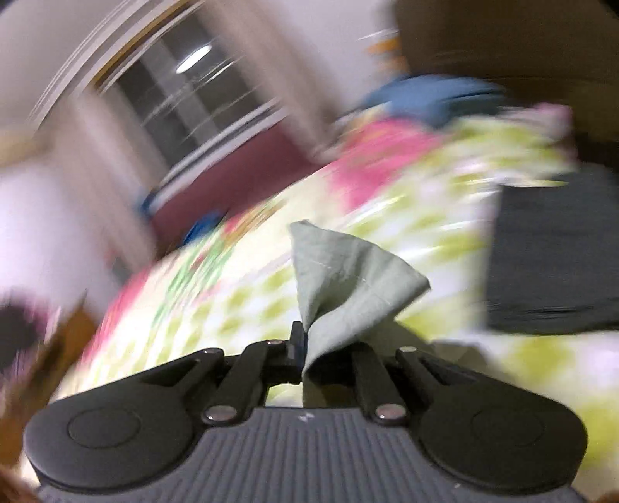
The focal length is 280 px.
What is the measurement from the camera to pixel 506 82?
1.543ft

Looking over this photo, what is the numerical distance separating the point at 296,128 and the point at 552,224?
6.510 ft

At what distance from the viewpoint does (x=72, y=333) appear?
4.308 feet

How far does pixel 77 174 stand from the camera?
6.648 ft

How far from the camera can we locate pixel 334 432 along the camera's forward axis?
0.05 metres

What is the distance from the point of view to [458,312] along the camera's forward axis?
0.31 meters

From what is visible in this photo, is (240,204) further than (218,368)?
Yes

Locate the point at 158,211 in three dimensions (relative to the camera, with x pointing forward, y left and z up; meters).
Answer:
(2.315, 1.306, 0.418)

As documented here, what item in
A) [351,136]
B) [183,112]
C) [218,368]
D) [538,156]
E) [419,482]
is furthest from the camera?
[183,112]

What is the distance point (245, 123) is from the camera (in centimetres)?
214.5

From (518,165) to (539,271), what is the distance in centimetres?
27.3

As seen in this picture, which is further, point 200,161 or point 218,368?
point 200,161

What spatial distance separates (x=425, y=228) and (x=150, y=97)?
282.2 centimetres

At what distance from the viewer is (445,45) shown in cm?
65.8

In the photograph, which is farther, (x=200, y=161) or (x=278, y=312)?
(x=200, y=161)

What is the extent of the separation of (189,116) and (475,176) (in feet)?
8.36

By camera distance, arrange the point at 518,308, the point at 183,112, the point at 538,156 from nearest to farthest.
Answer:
the point at 518,308 → the point at 538,156 → the point at 183,112

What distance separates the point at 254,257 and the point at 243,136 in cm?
167.8

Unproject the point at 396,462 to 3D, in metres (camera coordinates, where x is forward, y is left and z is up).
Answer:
(0.041, -0.017, -0.037)

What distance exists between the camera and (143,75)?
205.7cm

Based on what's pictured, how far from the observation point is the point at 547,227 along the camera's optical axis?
25.5 cm

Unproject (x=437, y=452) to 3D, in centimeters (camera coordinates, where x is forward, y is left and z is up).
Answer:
(4.1, -2.5, -3.6)

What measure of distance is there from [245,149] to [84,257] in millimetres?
1766
